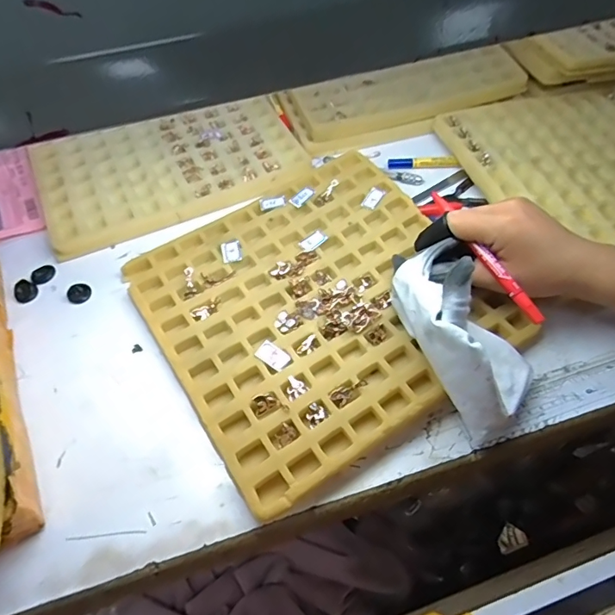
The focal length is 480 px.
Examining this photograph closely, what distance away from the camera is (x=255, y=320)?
0.389m

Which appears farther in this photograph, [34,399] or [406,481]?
[34,399]

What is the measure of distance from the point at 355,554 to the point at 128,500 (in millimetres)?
187

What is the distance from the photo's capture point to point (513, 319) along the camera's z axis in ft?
1.189

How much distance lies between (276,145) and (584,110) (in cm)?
35.4

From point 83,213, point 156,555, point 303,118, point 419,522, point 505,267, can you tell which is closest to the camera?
point 156,555

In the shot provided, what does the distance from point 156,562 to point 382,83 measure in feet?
1.703

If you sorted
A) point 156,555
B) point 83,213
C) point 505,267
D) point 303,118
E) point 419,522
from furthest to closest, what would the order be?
point 303,118, point 83,213, point 419,522, point 505,267, point 156,555

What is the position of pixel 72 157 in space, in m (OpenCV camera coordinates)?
(-0.242, -0.155, 0.525)

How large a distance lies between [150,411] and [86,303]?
128 mm

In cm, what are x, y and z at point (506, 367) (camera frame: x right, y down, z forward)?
(14.2, 4.3, 33.3)

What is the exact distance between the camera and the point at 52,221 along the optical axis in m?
0.471

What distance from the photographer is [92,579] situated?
0.298 m

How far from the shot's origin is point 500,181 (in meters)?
0.456

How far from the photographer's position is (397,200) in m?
0.453

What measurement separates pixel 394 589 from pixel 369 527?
0.059m

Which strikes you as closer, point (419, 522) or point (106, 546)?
point (106, 546)

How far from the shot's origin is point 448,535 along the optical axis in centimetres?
43.0

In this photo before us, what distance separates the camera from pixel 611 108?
0.533 m

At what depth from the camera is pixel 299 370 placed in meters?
0.354

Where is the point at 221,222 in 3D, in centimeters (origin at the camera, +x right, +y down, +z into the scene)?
(-7.8, -7.8, 45.8)

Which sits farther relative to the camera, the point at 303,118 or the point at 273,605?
the point at 303,118

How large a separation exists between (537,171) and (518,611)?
1.249ft
